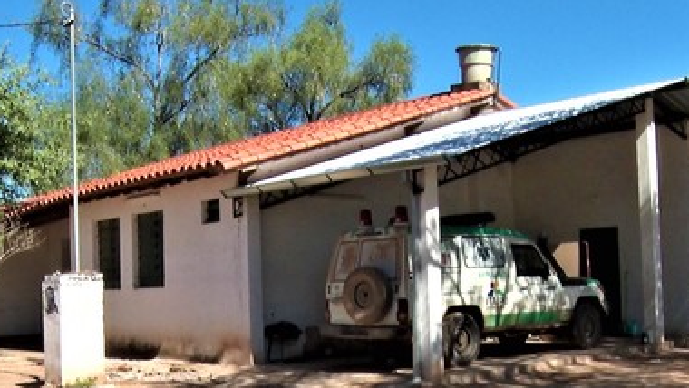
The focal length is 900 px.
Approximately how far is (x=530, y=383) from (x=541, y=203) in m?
7.54

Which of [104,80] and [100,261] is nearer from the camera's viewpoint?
[100,261]

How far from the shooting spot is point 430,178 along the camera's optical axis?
37.1ft

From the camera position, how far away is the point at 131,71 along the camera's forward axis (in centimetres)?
2935

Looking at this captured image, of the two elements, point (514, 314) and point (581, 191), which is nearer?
point (514, 314)

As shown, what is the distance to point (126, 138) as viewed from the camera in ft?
92.6

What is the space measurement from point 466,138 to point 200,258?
16.1ft

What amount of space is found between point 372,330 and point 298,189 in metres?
3.06

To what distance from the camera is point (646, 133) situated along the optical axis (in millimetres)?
14747

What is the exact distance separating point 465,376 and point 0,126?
11002 millimetres

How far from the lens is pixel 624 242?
17.1 meters

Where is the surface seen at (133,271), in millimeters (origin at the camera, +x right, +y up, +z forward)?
(-3917, -1440, 16987)

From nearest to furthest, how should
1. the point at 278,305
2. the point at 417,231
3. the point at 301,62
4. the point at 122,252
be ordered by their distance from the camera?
the point at 417,231, the point at 278,305, the point at 122,252, the point at 301,62

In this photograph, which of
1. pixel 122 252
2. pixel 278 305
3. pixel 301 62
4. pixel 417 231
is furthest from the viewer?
pixel 301 62

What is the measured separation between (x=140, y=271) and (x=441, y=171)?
5.93 metres

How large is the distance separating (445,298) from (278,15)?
1950cm

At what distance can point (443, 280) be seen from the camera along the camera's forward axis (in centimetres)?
1213

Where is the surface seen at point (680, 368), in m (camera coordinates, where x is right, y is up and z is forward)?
(4.73, -2.46, 12.29)

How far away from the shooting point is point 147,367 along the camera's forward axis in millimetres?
14591

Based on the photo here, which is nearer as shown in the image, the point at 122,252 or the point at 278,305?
the point at 278,305

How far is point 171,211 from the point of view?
15932 millimetres

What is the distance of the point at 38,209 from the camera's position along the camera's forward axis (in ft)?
64.0

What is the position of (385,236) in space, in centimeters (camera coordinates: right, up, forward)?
(57, -59, 1244)
